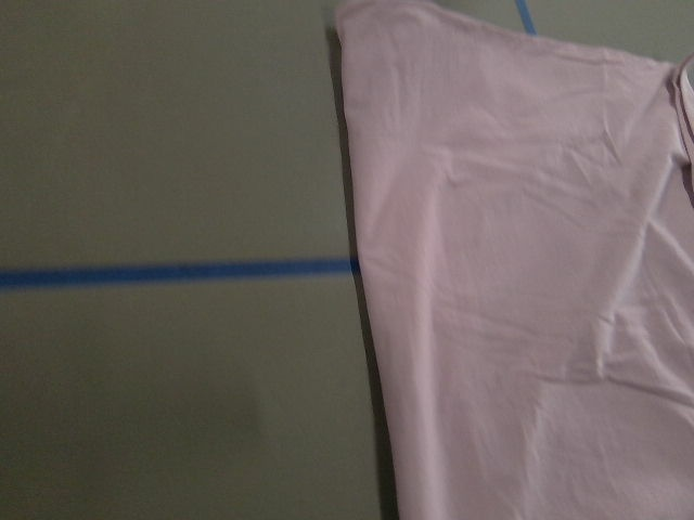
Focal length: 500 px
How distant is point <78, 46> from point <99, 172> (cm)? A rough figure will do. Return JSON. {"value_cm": 8}
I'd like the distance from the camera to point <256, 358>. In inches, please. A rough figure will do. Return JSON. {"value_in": 10}
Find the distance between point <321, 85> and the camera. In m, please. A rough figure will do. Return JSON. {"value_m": 0.32}
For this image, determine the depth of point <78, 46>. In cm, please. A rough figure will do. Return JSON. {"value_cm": 29}
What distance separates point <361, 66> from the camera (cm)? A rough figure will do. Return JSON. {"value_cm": 34}
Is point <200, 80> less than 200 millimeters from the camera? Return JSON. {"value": false}
